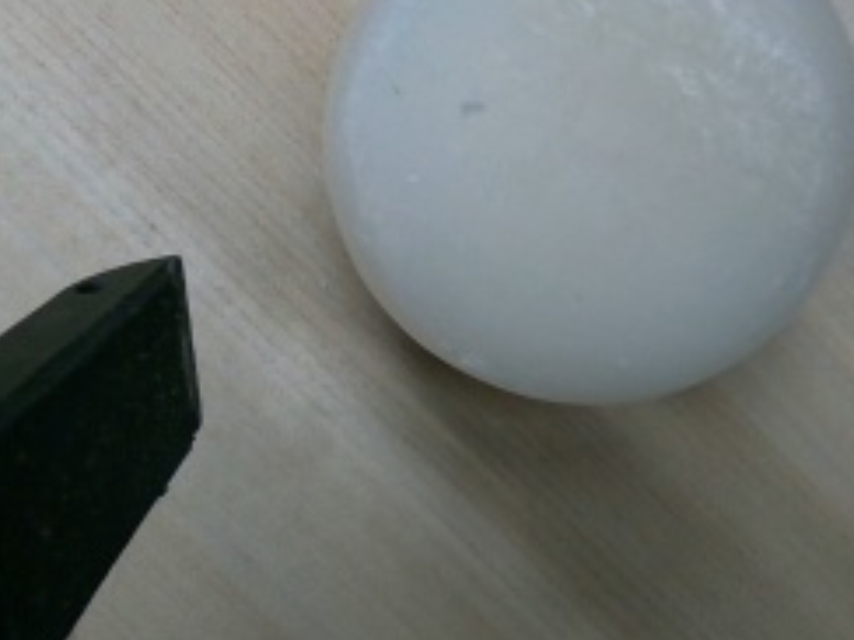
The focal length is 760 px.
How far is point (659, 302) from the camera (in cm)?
8.7
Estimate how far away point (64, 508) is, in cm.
6.4
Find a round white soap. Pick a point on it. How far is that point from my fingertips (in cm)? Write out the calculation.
Where the fingertips would meet: at (555, 278), depth ≈ 11.2 cm
Round white soap: at (596, 110), depth ≈ 8.7 cm
Forward = object depth - fingertip depth = 8.7 - 11.2 = -2.5 cm
Right of the fingertips ≈ 0.3 cm
Down from the fingertips ≈ -2.1 cm
Total distance = √(forward² + right² + down²) = √((-2.5)² + 0.3² + (-2.1)²) = 3.3 cm
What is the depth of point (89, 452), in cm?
6.7
